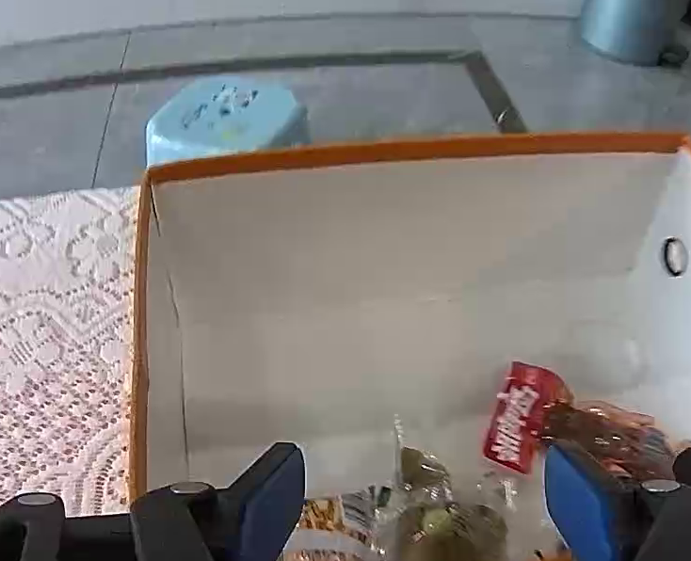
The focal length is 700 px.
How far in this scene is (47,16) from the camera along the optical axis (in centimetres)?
146.3

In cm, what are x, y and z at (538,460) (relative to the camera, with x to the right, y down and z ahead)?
(9.7, 9.2, 33.9)

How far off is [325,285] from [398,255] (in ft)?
0.146

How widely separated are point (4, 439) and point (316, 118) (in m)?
1.044

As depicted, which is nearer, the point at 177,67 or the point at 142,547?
the point at 142,547

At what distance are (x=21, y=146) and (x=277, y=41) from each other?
0.602 m

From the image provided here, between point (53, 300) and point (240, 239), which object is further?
point (53, 300)

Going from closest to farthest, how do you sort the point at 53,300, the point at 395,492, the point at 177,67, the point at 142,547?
the point at 142,547 → the point at 395,492 → the point at 53,300 → the point at 177,67

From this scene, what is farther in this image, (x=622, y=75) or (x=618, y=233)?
(x=622, y=75)

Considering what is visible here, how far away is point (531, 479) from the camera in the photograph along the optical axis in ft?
1.090

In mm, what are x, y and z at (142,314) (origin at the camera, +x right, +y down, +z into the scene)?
(-79, 13, 266)

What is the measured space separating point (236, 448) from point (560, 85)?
4.269ft

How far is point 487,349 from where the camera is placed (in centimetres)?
39.2

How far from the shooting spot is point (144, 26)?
154.0cm

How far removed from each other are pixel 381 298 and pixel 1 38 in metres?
1.482

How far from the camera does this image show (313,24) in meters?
1.559

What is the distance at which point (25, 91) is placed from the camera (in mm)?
1375

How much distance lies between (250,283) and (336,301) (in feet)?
0.173

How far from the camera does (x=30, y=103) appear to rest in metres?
1.345

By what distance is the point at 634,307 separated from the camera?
0.416 m

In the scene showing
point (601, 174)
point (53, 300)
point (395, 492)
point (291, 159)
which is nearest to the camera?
point (395, 492)

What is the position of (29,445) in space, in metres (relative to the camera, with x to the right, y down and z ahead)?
(-0.172, 0.087, 0.345)

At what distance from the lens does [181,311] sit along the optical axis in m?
0.390
